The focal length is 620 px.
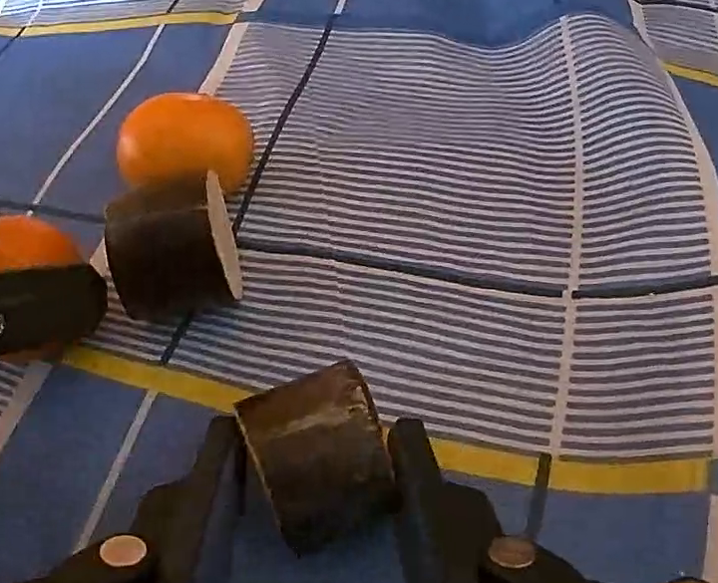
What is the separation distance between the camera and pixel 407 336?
146 mm

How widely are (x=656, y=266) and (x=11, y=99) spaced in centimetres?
25.0

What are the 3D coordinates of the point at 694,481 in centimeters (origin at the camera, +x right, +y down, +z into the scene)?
(6.8, 3.8, 10.6)

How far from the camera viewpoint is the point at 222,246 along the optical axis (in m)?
0.141

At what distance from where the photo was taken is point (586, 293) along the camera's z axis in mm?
145

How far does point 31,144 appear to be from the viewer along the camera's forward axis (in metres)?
0.205

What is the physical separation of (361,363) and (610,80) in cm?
11.8

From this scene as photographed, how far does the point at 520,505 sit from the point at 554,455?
0.044 feet

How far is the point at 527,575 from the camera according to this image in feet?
0.237

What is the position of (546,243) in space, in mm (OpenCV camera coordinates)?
(49, -12, 156)

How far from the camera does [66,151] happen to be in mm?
201

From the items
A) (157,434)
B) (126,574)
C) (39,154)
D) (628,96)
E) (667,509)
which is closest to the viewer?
(126,574)

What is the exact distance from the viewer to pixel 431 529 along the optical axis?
0.278 feet

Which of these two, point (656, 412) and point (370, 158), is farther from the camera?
point (370, 158)

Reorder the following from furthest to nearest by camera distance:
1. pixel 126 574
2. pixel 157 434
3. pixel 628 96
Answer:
1. pixel 628 96
2. pixel 157 434
3. pixel 126 574

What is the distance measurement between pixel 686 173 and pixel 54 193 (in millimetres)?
197

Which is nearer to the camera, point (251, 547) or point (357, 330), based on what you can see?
point (251, 547)

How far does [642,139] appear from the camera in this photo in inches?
6.27

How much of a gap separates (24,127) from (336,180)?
0.443 ft

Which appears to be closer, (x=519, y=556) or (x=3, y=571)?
(x=519, y=556)

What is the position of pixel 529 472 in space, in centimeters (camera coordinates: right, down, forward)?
(3.7, 3.9, 12.4)

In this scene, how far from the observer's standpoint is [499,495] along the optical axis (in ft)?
0.399

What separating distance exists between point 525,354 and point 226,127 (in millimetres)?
98
